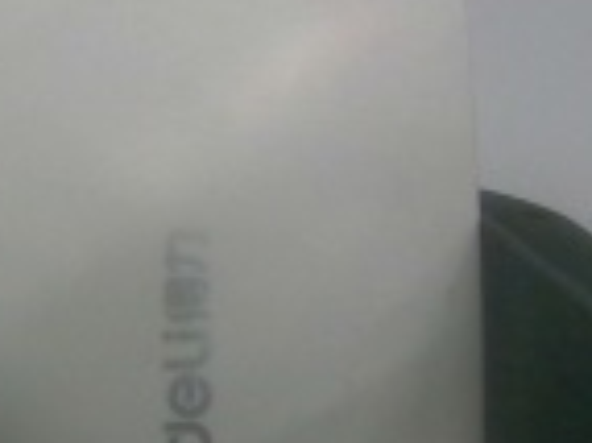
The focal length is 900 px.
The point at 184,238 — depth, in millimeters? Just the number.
88
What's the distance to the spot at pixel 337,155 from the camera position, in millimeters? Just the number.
93
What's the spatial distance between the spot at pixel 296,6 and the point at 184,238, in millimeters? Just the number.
27
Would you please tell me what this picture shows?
It is a blurry close-up of a pale, smooth surface with grey "deli" lettering and Chinese characters running up it, with a dark greenish, curved-edged object at the right against a plain grey background.
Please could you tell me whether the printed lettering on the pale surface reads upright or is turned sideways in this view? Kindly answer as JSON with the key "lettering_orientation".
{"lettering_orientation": "turned sideways"}
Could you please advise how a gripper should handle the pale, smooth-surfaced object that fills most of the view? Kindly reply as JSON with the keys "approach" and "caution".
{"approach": "Back away a little to get a clearer view, then grip it gently by opposite sides", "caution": "Its surface looks smooth, so close slowly and check for slipping before lifting"}
